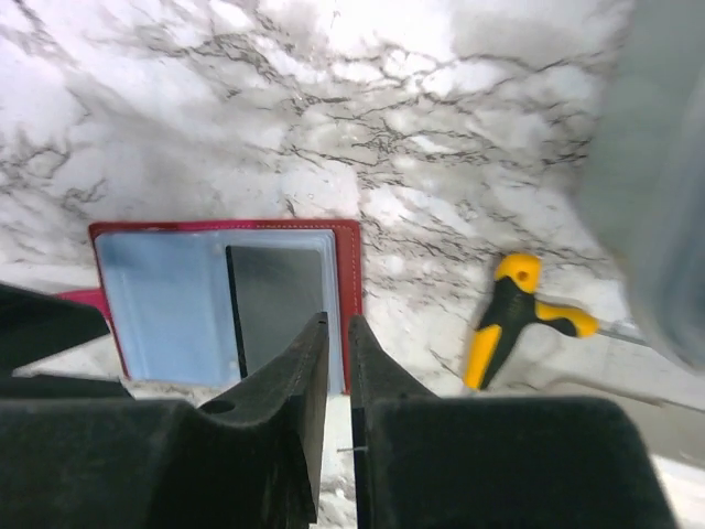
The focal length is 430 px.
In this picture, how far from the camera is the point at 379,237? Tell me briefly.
Approximately 8.9 in.
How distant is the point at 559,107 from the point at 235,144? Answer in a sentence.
It comes to 6.2 in.
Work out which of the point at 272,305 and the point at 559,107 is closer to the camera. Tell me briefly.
The point at 559,107.
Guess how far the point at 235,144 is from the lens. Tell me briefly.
8.8 in from the camera.
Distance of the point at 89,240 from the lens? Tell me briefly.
10.0 in.
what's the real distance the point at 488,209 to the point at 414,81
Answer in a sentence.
They're about 2.8 in apart.
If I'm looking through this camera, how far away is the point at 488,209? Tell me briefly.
Approximately 8.4 in.
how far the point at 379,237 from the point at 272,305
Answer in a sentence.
I get 2.7 in.
